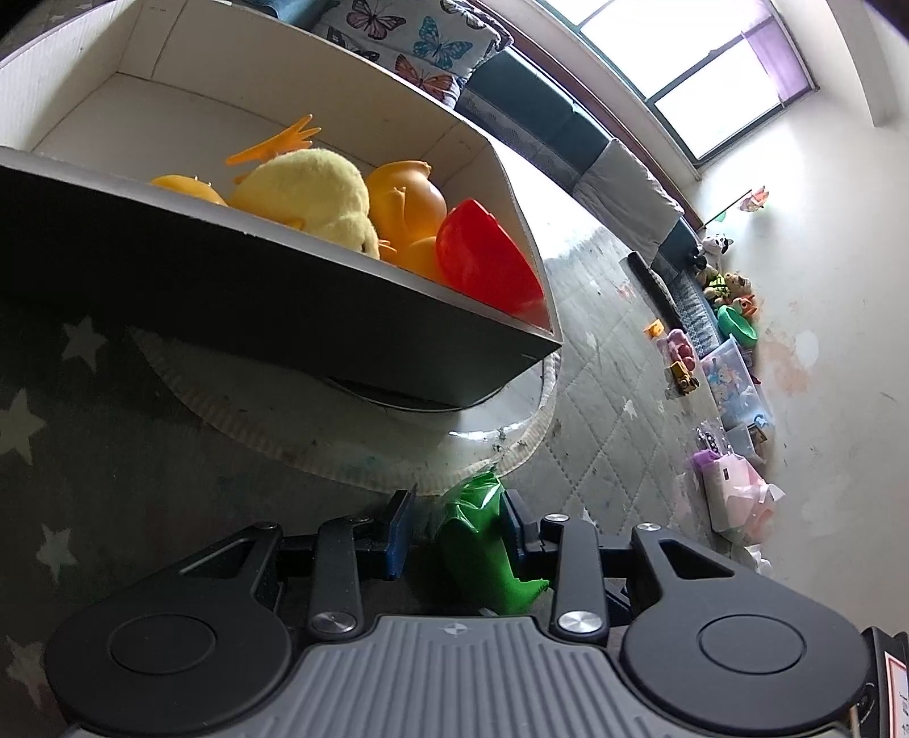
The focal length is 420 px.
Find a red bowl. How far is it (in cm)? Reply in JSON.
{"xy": [481, 262], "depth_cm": 15.6}
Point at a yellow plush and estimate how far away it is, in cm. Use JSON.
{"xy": [311, 191], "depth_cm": 14.5}
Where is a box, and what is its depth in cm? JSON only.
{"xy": [169, 98], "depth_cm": 16.6}
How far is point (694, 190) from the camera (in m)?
2.392
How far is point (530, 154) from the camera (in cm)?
164.7
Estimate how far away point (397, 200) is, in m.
0.187
